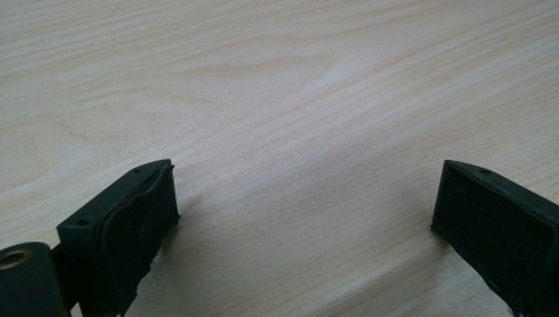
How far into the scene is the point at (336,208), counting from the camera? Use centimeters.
It's roughly 10.6 centimeters from the lens.
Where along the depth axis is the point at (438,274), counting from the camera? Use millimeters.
Its depth is about 97 millimeters.
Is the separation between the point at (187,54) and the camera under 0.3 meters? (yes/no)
Yes.
